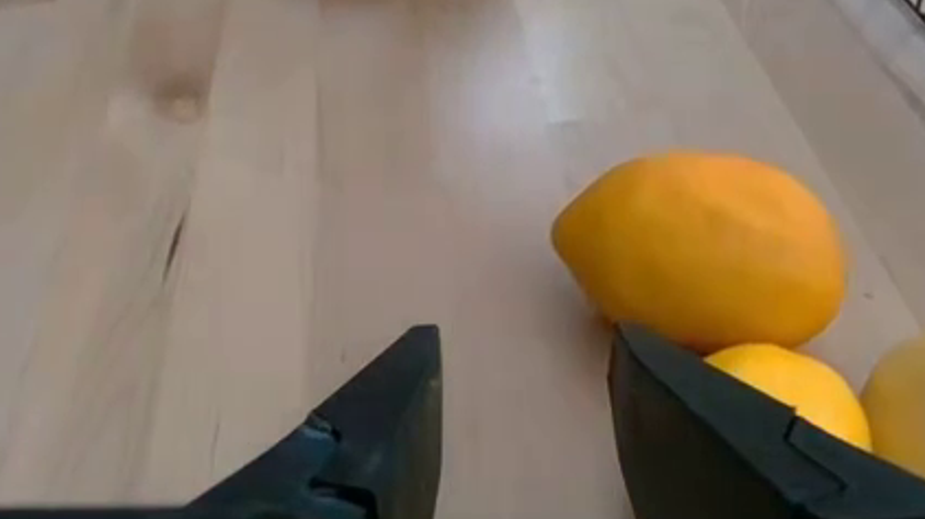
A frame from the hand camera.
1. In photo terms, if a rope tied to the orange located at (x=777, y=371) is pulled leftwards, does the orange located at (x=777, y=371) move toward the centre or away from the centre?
toward the centre
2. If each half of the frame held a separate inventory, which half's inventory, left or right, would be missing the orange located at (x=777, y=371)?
left
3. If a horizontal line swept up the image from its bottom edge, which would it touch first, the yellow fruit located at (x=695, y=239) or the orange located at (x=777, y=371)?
the orange
